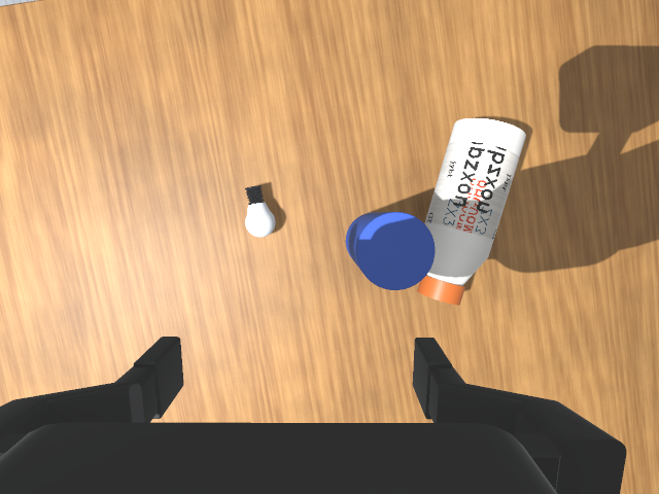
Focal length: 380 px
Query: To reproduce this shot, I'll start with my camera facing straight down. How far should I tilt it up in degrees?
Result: 5
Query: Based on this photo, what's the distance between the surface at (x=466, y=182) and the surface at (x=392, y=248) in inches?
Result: 3.0
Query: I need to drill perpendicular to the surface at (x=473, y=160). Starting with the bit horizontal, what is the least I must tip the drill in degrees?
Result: 59
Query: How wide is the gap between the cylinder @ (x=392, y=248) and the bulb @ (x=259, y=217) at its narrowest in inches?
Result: 2.0
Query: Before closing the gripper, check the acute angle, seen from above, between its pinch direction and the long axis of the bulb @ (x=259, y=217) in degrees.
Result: 79
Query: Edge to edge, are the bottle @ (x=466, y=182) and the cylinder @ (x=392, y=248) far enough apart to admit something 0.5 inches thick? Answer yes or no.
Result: No.
